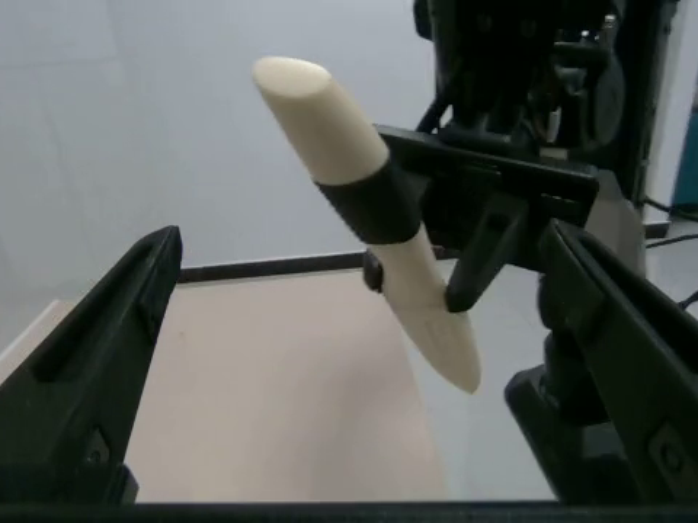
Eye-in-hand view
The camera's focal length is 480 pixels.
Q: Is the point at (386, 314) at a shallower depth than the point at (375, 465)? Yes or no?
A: No
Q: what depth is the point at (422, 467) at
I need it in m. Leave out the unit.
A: 0.49
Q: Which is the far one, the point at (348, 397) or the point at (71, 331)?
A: point at (348, 397)
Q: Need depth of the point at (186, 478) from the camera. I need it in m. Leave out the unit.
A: 0.50
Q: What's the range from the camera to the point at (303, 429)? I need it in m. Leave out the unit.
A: 0.56
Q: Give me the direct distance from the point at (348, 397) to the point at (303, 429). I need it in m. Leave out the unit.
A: 0.08
